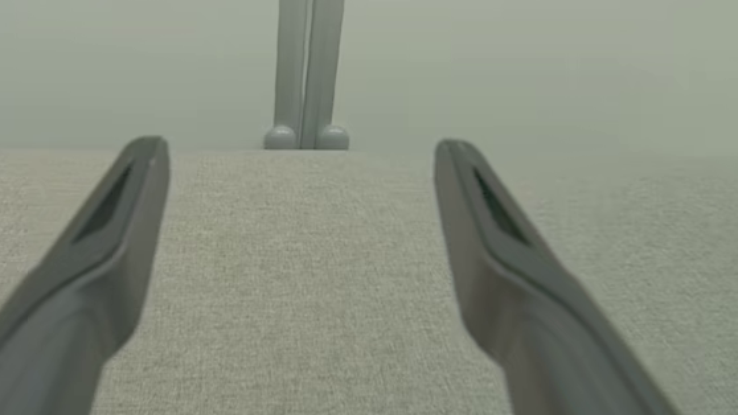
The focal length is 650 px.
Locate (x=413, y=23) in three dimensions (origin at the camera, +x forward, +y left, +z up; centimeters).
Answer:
(77.3, -5.5, 22.4)

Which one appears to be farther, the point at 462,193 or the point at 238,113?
the point at 238,113

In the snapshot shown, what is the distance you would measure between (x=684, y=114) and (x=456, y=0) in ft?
1.25

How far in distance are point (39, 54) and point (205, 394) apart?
22.70 inches

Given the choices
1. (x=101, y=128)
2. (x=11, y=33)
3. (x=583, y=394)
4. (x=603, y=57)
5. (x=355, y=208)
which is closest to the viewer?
(x=583, y=394)

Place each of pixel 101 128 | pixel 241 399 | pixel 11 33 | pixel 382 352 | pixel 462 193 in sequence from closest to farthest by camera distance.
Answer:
pixel 462 193 < pixel 241 399 < pixel 382 352 < pixel 11 33 < pixel 101 128

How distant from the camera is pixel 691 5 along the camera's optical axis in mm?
843

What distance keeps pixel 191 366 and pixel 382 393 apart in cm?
8.3

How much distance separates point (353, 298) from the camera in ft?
1.10

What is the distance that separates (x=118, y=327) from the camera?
81 mm

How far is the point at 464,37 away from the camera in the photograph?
79.8 cm

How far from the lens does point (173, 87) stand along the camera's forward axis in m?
0.75

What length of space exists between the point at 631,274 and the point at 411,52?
1.567ft

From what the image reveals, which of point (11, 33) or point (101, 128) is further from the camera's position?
point (101, 128)

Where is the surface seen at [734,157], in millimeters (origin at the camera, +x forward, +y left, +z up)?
(581, -306, 44)

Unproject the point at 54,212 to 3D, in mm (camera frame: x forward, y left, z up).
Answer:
(368, 187, -4)

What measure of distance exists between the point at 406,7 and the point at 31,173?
0.50 metres

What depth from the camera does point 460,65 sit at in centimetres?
81.8

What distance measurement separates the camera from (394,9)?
759mm

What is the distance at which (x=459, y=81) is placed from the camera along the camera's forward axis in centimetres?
83.0

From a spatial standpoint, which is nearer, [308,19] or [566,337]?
[566,337]

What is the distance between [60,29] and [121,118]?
0.13 meters

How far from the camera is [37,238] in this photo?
34.5cm
